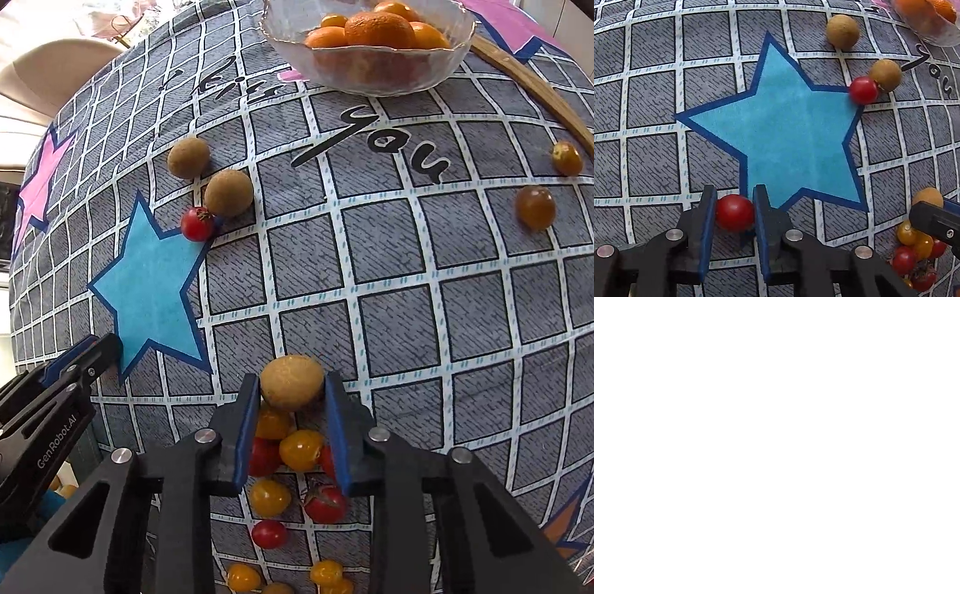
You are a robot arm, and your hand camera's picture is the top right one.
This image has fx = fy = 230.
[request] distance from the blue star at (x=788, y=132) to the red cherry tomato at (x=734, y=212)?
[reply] 59 mm
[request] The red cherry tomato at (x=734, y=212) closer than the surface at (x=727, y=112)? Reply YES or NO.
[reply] YES
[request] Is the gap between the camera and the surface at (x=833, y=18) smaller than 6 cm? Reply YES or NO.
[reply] NO
